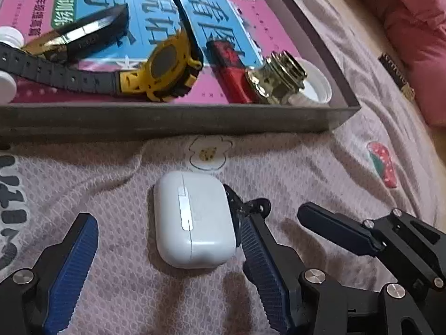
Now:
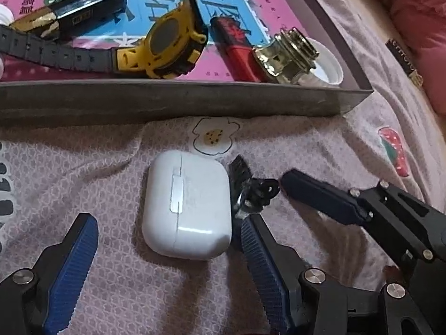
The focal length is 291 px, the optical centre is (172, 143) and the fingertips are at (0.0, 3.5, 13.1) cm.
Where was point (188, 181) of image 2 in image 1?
[193, 198]
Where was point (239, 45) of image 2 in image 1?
[233, 67]
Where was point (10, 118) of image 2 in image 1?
[23, 135]
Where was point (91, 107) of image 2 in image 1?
[96, 127]
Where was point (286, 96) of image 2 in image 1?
[276, 115]
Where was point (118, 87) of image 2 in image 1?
[122, 110]
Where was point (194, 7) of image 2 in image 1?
[190, 36]
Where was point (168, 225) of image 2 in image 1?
[180, 241]
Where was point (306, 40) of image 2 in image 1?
[295, 63]
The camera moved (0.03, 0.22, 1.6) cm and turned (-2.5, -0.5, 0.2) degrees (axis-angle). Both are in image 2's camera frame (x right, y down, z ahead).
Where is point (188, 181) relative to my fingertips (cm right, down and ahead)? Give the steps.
Same point in image 1: (193, 198)
Lens distortion: small
Corrected for the turn = (193, 198) rotated by (2.5, 0.5, -0.2) degrees = (196, 185)
Shift in x = 196 - 188 = 8 px, too small to triangulate
Estimated depth ≈ 14.2 cm
Right of the camera = (x - centre x) × depth / focal length = (188 - 172) × 14.2 / 291 = 0.8 cm
Down from the camera = (y - centre y) × depth / focal length = (181 - 143) × 14.2 / 291 = 1.9 cm
From the fingertips = (right, down, depth) - fingertips = (0.8, 1.9, 14.2) - (0.0, 3.5, 13.1) = (0.8, -1.6, 1.1) cm
Between the fingers? no
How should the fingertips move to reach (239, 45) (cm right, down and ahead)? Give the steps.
Same point in image 1: (233, 67)
Lens distortion: small
Corrected for the turn = (233, 67) rotated by (2.5, 0.5, -0.2) degrees = (236, 53)
Shift in y = 53 - 45 = 8 px, too small to triangulate
Estimated depth ≈ 19.2 cm
Right of the camera ≈ 4.7 cm
Down from the camera ≈ -6.9 cm
From the fingertips = (right, down, depth) - fingertips = (4.7, -6.9, 19.2) - (0.0, 3.5, 13.1) = (4.7, -10.4, 6.1) cm
Between the fingers? no
